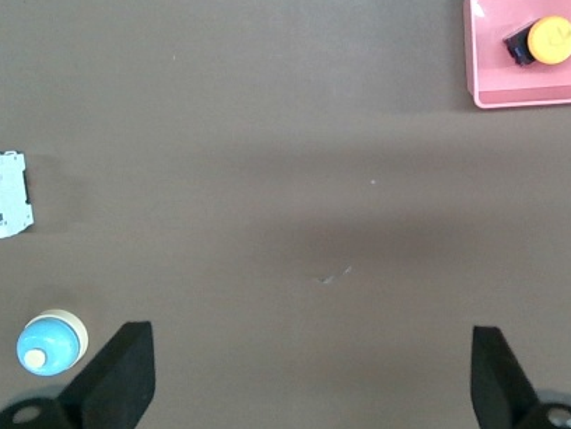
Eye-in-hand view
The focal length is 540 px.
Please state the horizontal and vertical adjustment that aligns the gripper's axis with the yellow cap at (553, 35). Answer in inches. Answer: right 6.9; up 4.5
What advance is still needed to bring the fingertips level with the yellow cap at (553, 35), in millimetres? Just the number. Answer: 288
